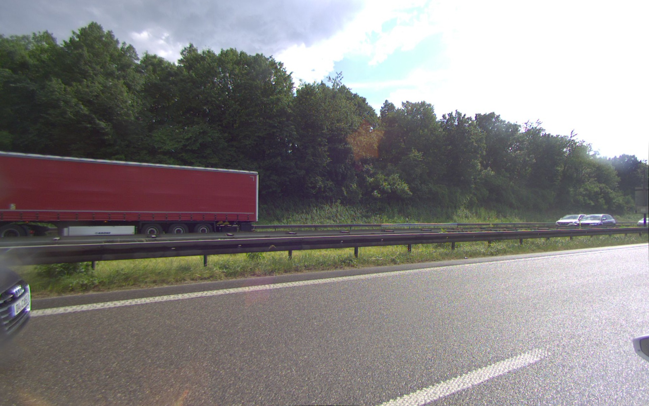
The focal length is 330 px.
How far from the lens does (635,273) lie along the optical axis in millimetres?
7629

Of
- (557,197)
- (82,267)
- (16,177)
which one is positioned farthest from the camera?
(557,197)

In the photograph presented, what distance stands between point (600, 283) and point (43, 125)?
37.1 m

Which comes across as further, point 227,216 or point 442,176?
point 442,176

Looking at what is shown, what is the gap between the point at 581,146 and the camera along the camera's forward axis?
71.6m

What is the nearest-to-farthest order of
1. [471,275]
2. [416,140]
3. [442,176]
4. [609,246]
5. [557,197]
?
[471,275]
[609,246]
[416,140]
[442,176]
[557,197]

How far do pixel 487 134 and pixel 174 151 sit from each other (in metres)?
54.6

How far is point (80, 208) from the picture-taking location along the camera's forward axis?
1613 cm

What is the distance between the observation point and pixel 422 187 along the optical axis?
153 feet

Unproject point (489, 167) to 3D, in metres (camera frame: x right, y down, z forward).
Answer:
(30.51, -6.89, 62.62)

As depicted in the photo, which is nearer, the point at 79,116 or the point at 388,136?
the point at 79,116

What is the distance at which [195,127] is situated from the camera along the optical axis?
31981mm

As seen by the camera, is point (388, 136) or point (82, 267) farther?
point (388, 136)

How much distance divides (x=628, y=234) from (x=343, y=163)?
107 ft

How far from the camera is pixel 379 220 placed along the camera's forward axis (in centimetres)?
3954

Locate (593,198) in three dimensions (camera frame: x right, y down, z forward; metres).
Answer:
(58.06, -1.39, 72.61)

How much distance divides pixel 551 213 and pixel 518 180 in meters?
8.15

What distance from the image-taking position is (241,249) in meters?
7.22

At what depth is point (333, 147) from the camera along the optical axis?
41935 mm

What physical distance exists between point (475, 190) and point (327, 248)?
50451 millimetres

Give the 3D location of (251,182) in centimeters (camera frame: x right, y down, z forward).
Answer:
(-467, -136, 2056)

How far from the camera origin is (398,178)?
4415 cm

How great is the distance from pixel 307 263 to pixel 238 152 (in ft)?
97.3
